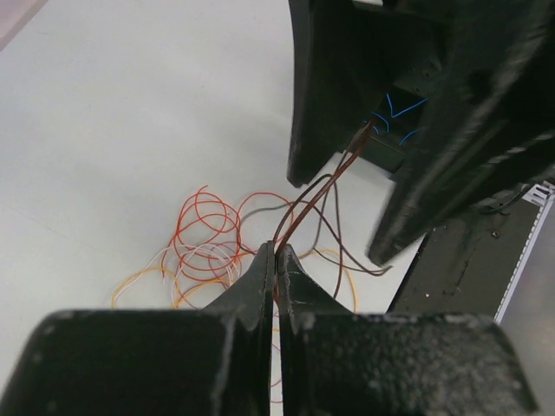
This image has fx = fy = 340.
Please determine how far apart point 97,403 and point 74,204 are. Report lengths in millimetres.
approximately 522mm

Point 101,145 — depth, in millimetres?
approximately 495mm

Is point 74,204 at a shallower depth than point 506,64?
no

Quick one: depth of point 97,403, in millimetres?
approximately 30mm

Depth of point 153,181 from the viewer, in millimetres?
approximately 482mm

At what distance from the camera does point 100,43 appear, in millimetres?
approximately 537mm

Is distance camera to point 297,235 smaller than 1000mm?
yes

